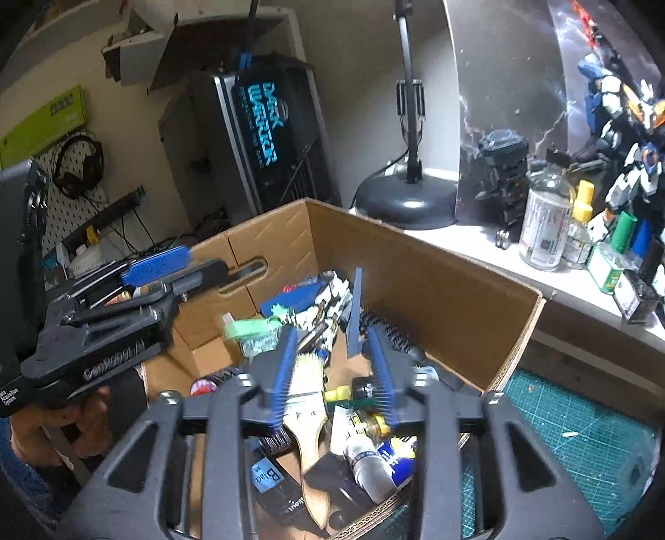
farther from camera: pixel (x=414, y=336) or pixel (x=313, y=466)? pixel (x=414, y=336)
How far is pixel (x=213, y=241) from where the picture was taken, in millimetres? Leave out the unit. 320
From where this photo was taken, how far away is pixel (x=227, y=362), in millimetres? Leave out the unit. 332
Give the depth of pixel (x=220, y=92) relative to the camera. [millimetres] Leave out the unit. 263
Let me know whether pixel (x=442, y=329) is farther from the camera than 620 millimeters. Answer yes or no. no
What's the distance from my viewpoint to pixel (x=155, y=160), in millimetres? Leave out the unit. 627
